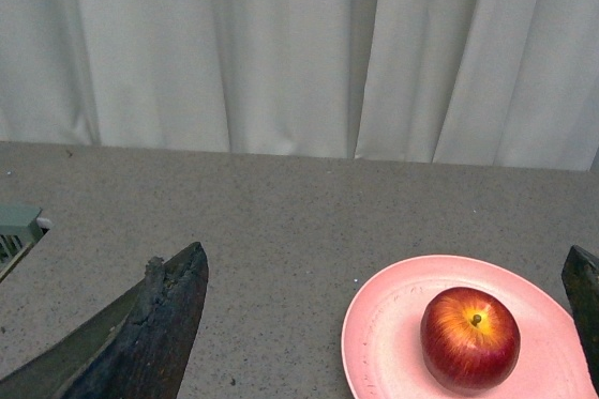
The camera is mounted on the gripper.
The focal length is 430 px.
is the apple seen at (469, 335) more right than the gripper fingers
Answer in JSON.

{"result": true}

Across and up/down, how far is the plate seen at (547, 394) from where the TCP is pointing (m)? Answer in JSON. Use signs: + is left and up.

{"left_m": -0.167, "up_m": -0.276}

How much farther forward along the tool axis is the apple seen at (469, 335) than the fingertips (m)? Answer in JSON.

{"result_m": 0.150}

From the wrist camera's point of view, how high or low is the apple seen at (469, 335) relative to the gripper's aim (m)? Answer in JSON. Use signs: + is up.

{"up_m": -0.205}

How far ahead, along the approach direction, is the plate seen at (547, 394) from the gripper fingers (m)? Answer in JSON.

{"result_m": 0.146}

